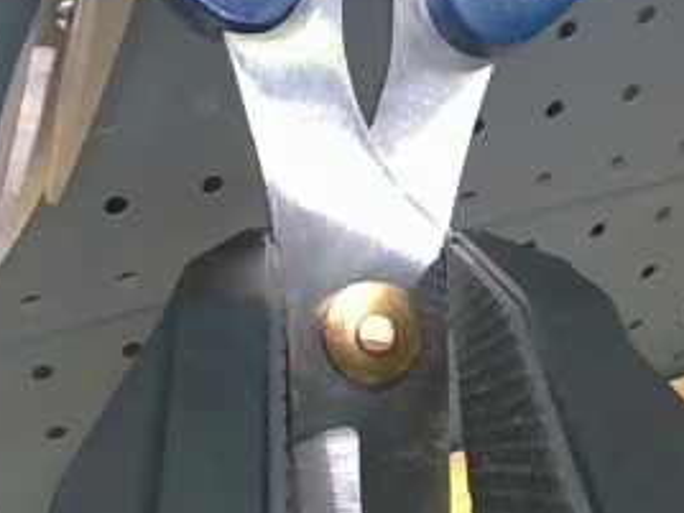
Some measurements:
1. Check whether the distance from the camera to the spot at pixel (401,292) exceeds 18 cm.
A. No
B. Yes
A
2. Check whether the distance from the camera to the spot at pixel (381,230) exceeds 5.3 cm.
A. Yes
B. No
A
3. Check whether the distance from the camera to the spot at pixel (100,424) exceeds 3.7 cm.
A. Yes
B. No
A
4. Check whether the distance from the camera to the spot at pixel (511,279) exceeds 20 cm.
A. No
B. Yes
A
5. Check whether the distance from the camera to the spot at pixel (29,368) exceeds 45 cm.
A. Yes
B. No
B
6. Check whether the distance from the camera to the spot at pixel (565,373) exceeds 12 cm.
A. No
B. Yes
A
